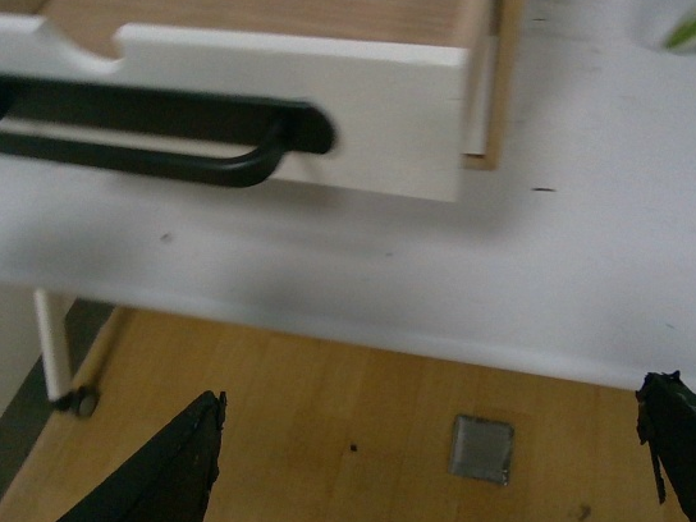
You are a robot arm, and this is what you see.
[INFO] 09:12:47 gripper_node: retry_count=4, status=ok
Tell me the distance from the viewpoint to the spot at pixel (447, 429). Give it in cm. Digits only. 105.4
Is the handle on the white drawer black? Yes, the drawer's handle is black.
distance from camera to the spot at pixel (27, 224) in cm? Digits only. 43.8
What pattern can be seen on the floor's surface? Wood grain with plank lines
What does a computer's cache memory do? It keeps frequently used data close to the processor so it can be reached faster.
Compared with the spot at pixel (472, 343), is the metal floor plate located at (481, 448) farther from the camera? yes
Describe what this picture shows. A white drawer unit with a dark handle sits on a white tabletop above a wooden floor, with dark gripper fingers at the lower edges of the view.
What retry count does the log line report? The log line reports a retry count of 4.
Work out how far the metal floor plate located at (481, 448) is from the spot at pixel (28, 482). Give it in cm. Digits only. 100.1
